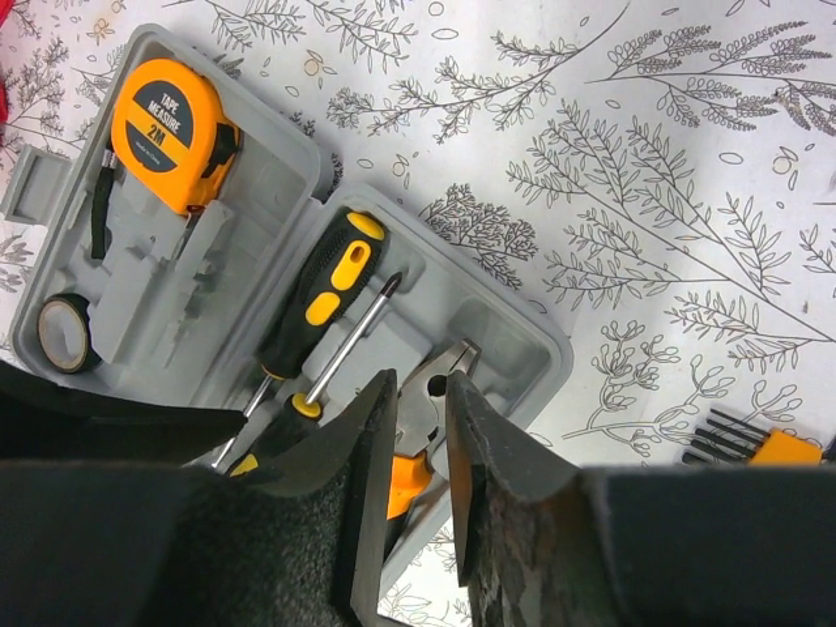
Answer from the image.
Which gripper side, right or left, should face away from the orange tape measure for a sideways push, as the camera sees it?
right
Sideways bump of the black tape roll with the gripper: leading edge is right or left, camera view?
left
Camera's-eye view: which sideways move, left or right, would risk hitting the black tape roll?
left
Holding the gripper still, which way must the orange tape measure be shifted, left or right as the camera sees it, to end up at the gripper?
right
